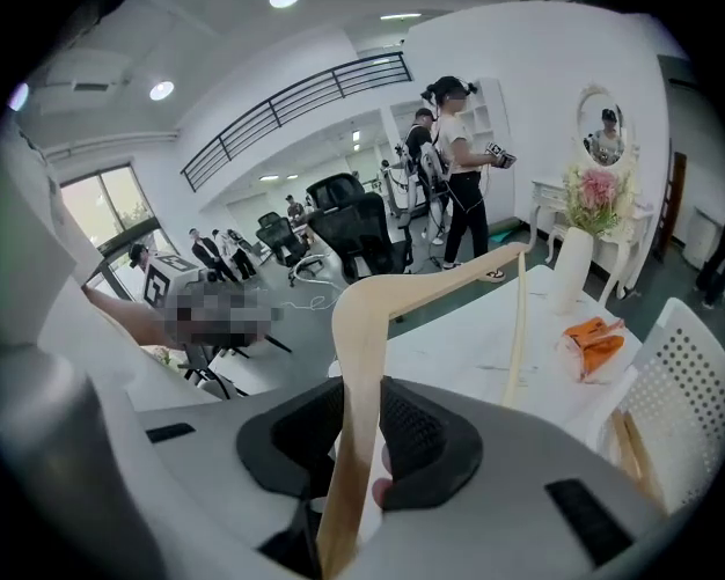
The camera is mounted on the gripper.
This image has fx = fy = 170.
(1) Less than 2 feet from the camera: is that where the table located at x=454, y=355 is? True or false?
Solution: True.
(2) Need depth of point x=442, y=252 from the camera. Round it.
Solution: Around 6 feet.
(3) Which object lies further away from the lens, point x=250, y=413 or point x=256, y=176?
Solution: Point x=256, y=176.
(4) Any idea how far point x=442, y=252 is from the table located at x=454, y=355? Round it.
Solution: Around 6 feet.
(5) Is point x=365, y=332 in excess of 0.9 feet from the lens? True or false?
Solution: False.
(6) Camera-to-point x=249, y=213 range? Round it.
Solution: Around 14 feet.
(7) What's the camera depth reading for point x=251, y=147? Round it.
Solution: Around 10 feet.
